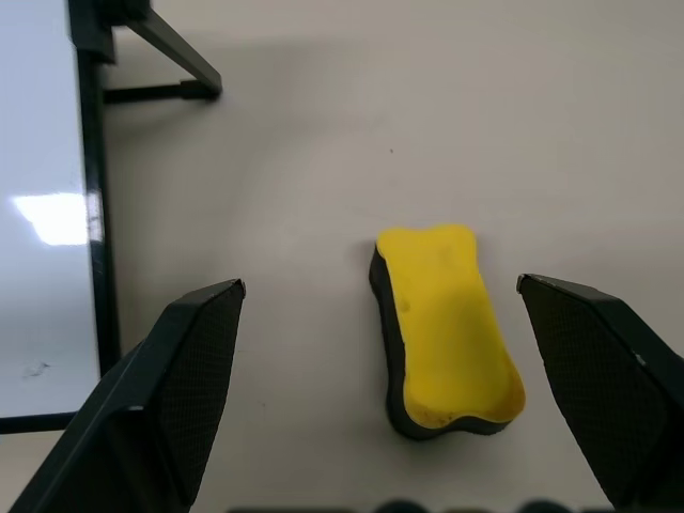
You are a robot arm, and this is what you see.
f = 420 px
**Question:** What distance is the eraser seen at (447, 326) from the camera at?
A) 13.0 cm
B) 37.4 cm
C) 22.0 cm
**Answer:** A)

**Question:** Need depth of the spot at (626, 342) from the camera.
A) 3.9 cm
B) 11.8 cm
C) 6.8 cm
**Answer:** C)

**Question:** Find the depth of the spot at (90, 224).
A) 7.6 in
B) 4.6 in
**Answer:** B)

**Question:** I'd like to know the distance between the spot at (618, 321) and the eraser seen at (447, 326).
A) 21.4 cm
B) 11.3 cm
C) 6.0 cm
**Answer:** C)

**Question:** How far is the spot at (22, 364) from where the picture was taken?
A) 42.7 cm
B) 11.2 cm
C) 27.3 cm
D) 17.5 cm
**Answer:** B)

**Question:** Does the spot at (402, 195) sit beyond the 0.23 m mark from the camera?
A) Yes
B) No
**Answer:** B)

